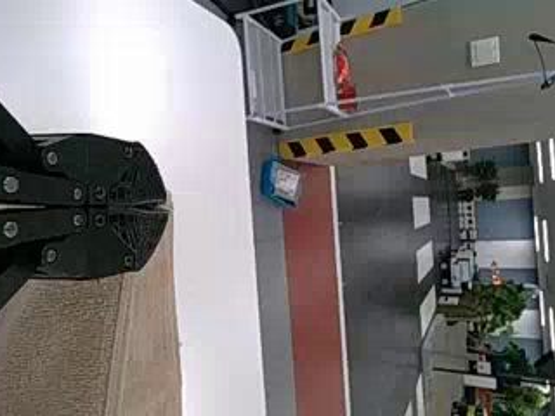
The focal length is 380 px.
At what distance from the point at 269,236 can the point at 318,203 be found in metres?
0.797

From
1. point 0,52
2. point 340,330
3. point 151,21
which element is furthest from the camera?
point 340,330

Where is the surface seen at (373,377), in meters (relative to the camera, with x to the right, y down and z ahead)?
(0.989, 1.735, 3.804)

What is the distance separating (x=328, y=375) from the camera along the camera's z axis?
111.54 inches

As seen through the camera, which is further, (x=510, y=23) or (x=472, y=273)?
(x=472, y=273)

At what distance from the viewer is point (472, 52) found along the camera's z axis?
69.11 inches

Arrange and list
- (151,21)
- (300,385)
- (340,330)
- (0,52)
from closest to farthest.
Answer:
(0,52)
(151,21)
(300,385)
(340,330)

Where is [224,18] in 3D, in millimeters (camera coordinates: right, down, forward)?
(-272, -985, 1944)

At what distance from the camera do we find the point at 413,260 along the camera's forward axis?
6.028 m

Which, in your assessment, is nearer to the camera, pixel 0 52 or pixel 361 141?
pixel 0 52

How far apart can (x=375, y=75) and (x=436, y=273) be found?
23.297ft

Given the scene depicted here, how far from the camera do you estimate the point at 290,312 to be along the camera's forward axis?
237.6cm

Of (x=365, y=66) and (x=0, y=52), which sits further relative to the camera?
(x=365, y=66)

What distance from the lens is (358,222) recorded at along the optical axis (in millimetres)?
3703

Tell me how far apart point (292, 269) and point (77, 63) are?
2.163 meters

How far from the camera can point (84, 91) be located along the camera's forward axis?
1.167 ft

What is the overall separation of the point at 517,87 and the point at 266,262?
1529 millimetres

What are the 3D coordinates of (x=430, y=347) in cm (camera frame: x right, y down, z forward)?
(269.3, 245.1, 646.2)

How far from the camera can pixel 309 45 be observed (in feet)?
7.184

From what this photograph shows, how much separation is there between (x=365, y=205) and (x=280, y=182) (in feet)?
6.602

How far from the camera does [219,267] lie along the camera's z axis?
0.503 m

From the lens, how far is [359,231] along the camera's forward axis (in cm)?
372.3

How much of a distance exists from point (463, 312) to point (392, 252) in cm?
423.2
